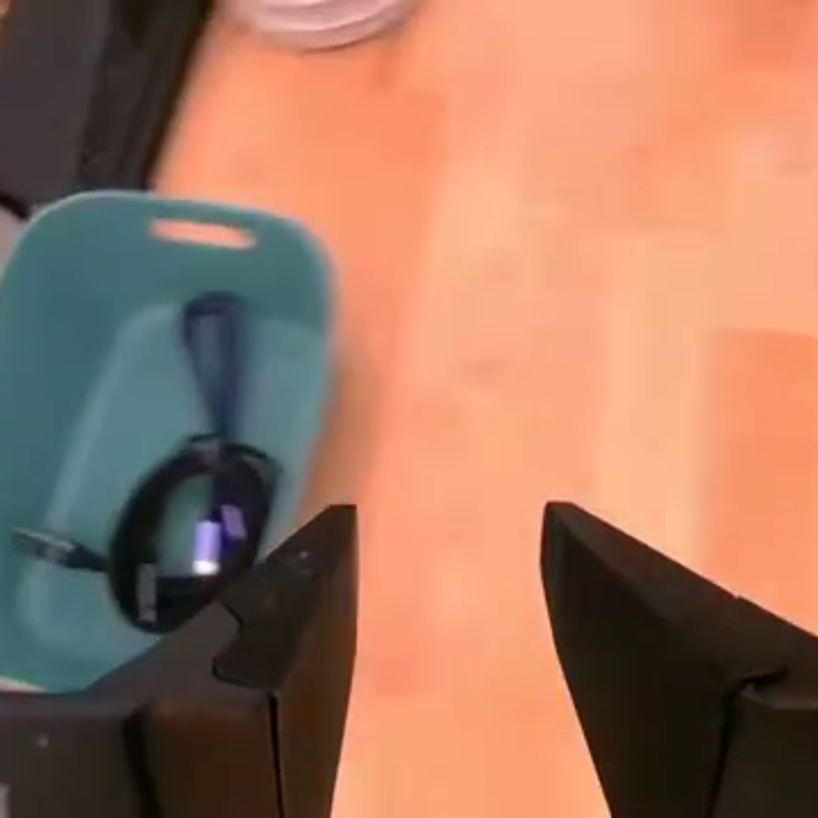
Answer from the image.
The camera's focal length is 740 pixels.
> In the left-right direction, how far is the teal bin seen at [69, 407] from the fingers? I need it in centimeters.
left by 15.8
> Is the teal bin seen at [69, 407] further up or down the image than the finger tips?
Up.
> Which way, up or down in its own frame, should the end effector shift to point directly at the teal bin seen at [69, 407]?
down
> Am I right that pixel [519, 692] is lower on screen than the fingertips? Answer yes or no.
Yes.
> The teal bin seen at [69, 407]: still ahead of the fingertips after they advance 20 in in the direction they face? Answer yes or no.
No.
